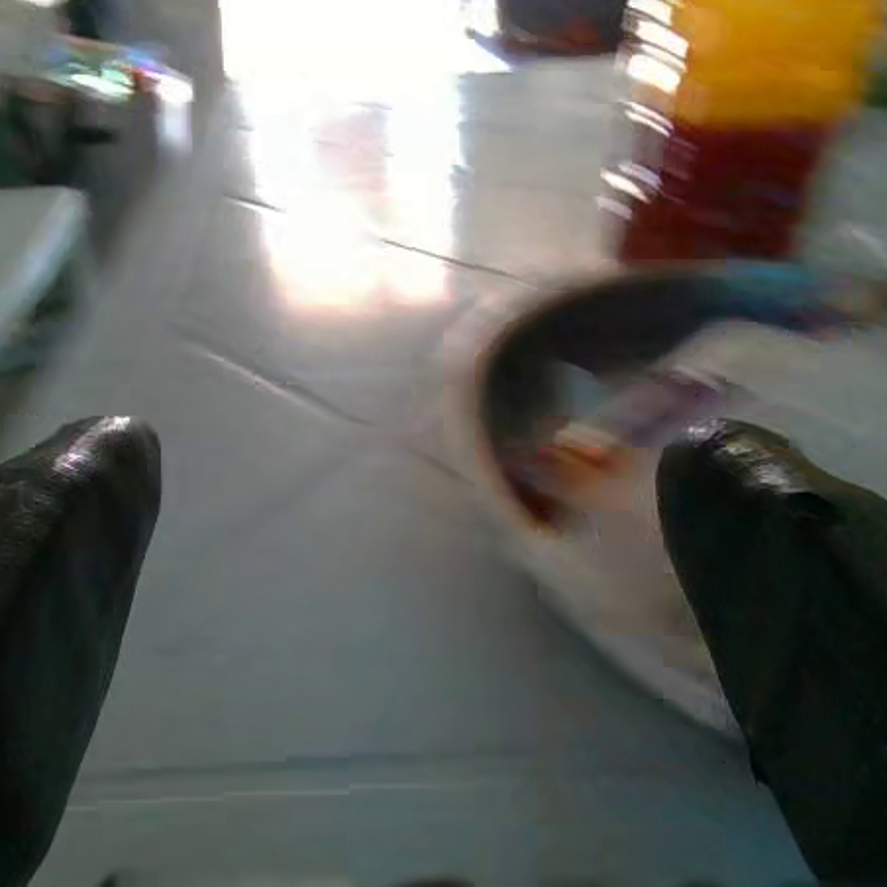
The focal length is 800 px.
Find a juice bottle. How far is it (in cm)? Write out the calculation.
Location: (752, 38)
Edges: (632, 87), (846, 114)
Size in the image = sqrt((846 - 632)^2 + (114 - 87)^2) = 216 px
Actual size: about 6.8 cm
Depth = focal length * actual size / size in the image = 800 * 6.8 / 216 = 25.2 cm
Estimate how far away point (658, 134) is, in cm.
26.7
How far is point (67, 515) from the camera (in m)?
0.073
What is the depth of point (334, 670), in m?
0.150
